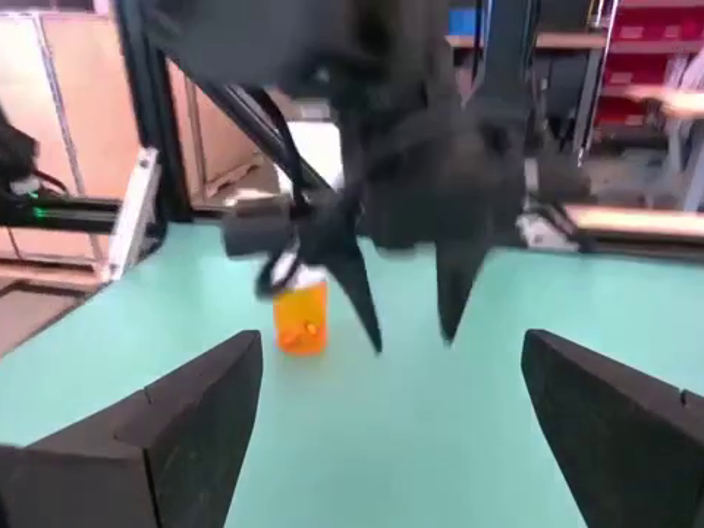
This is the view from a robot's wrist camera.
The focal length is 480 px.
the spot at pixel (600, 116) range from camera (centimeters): 329.8
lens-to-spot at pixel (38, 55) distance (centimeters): 176.0
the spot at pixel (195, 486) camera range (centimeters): 7.1
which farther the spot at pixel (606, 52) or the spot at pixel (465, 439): spot at pixel (606, 52)
